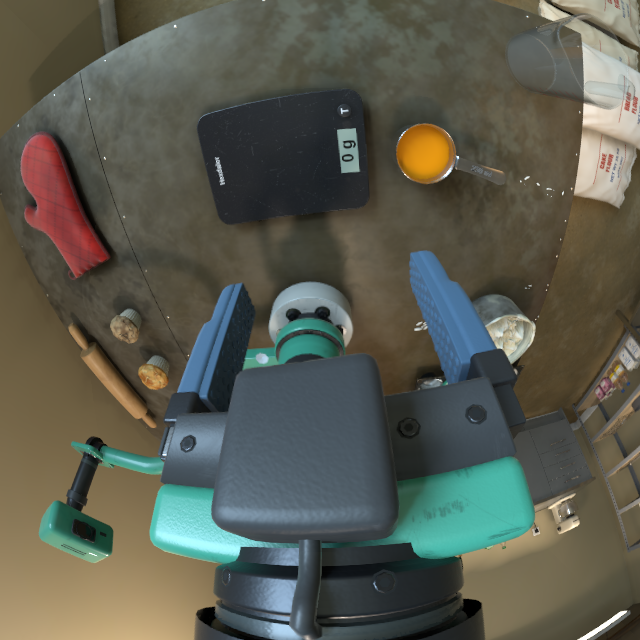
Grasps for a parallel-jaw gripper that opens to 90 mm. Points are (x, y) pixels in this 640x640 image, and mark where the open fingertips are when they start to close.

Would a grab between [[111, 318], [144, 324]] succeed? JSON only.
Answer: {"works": true}

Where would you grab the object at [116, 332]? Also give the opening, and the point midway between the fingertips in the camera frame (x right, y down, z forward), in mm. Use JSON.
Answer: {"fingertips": [[112, 311], [144, 336]], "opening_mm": 87, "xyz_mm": [-393, 8, 518]}

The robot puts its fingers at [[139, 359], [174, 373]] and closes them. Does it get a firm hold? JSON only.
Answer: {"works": false, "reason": "slips"}

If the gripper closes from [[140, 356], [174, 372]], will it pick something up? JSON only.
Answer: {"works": false, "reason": "slips"}

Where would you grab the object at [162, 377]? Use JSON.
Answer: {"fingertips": [[138, 363], [172, 379]]}

